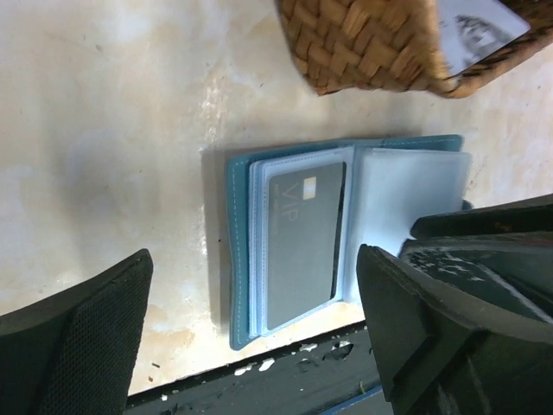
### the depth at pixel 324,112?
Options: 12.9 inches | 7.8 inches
7.8 inches

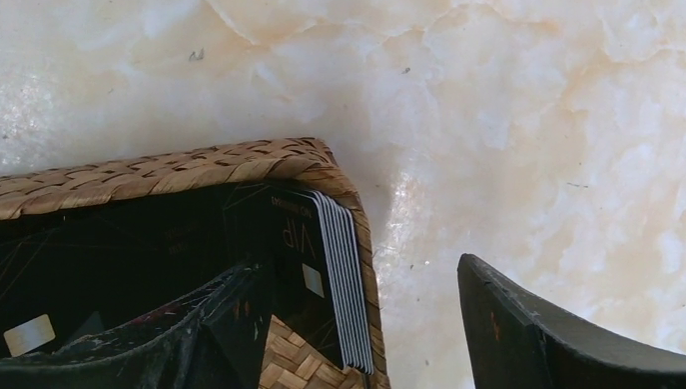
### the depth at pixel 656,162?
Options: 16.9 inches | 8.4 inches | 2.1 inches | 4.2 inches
8.4 inches

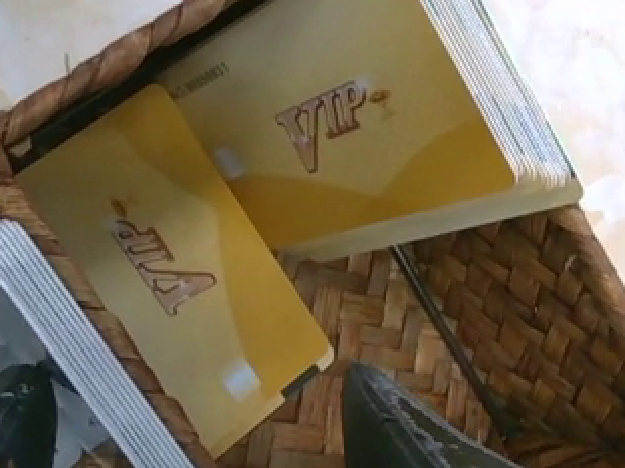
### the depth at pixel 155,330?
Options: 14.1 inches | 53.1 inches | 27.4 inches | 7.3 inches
7.3 inches

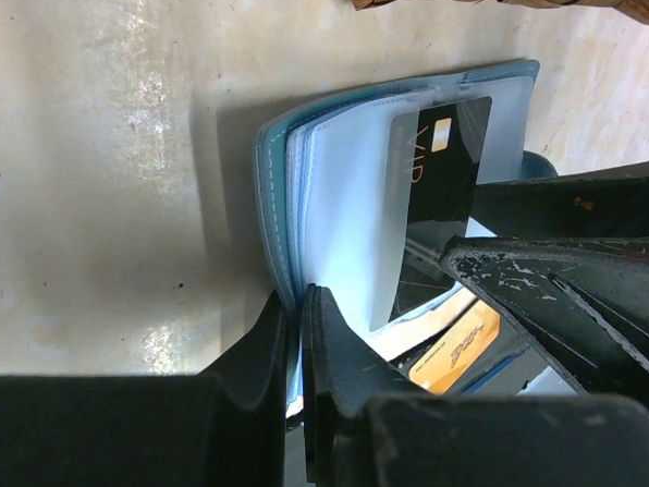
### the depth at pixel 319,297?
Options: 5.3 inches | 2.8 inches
5.3 inches

